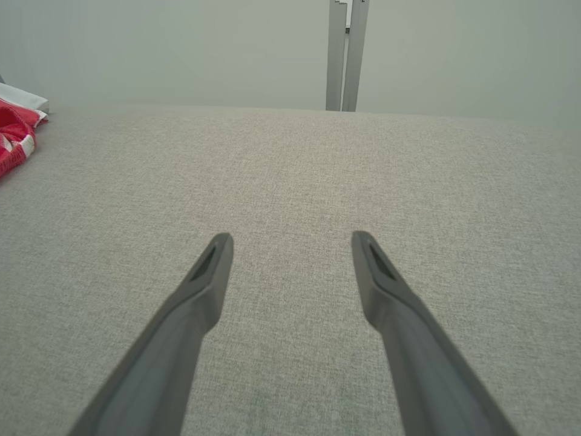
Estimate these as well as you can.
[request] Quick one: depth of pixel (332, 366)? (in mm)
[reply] 179 millimeters.
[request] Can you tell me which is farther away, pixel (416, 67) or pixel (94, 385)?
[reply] Pixel (416, 67).
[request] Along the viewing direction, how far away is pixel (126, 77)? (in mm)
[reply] 781 millimeters.
